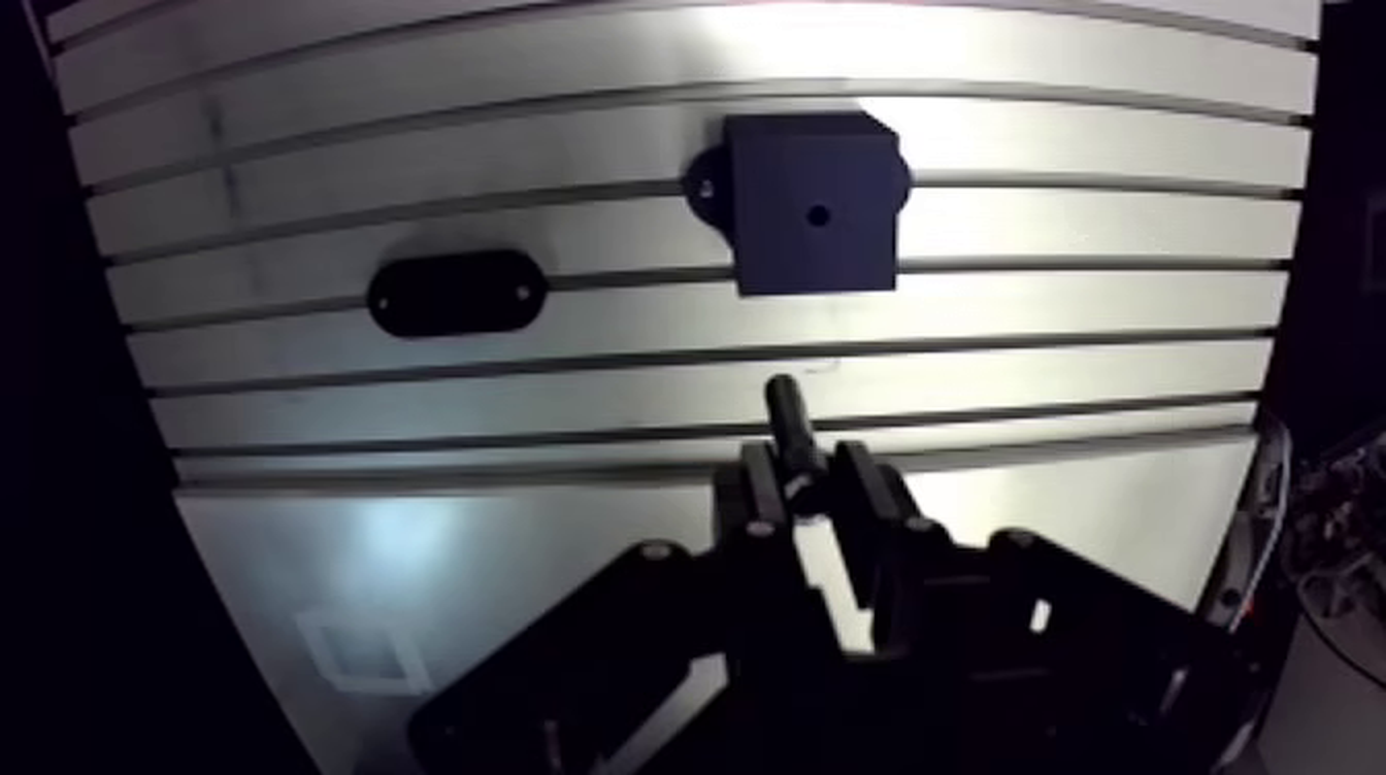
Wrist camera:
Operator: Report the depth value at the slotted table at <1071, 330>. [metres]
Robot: Approx. 0.436 m.
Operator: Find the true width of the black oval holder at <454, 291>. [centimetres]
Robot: Approx. 4.6 cm.
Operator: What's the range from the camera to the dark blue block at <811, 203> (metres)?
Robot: Approx. 0.337 m.
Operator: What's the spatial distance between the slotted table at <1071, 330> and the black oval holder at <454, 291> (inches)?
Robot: Approx. 14.3 in.
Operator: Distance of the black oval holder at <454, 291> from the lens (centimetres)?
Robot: Approx. 42.0 cm.
